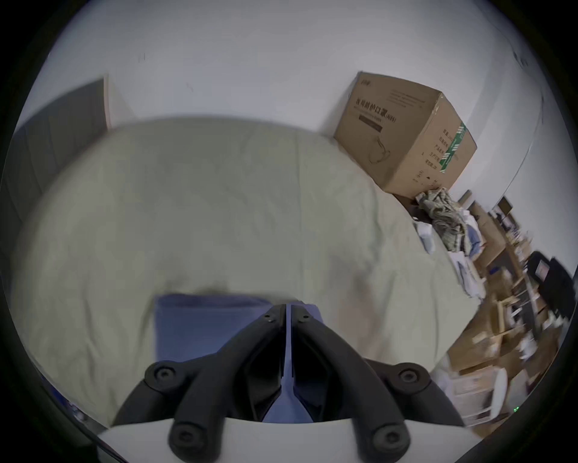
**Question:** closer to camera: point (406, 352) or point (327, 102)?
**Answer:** point (406, 352)

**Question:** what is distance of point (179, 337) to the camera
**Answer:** 16.2 centimetres

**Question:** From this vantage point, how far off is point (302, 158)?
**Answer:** 58.4 centimetres

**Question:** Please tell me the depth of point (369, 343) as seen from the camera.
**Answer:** 22.4 centimetres

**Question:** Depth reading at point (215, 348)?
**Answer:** 16.8 centimetres

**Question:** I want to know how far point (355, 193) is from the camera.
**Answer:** 52.1 centimetres

